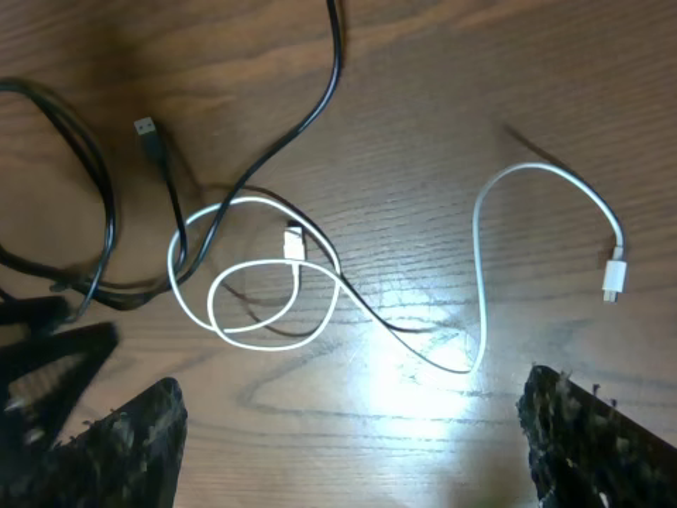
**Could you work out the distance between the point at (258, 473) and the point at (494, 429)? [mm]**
205 millimeters

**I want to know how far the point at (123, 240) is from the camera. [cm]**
36 centimeters

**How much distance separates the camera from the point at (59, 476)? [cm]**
6 centimeters

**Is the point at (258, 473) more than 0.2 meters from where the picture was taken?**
Yep

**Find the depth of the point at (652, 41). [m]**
0.22 meters

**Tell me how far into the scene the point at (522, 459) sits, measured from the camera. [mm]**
315 millimeters

